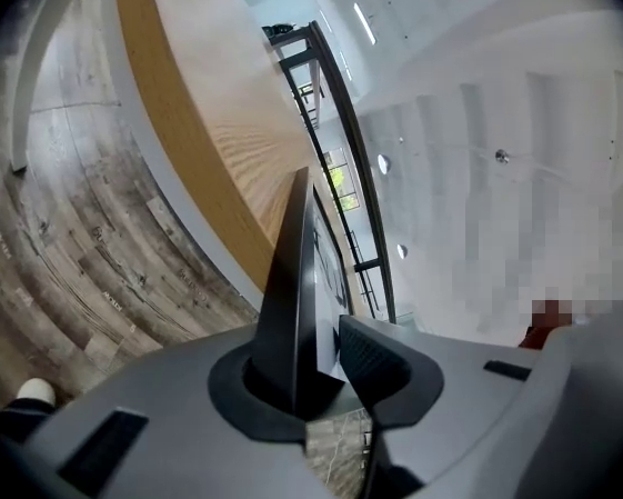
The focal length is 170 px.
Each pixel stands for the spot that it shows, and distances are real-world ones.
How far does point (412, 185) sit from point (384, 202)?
2542 millimetres

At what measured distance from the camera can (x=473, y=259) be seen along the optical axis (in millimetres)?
3322

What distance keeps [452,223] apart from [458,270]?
1.522m

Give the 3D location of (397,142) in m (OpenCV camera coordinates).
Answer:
(2.871, -3.581, 4.623)

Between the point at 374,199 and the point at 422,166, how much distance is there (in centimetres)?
465.9

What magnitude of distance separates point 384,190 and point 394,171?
4.584 feet

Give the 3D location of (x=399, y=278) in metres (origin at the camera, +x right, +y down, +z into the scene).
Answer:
(3.706, 1.279, 6.618)

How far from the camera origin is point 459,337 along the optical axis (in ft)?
14.214

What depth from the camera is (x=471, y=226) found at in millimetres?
3071

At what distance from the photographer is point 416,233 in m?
5.756

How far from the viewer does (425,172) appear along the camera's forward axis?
13.068 feet

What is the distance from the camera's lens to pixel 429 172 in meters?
3.861

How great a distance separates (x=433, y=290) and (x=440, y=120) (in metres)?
5.509

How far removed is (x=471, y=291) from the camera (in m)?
3.702

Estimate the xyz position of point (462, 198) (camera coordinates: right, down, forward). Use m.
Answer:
(3.610, -1.168, 3.049)

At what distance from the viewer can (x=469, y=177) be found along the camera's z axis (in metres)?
2.599

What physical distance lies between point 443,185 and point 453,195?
0.414 metres

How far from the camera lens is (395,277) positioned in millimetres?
6803
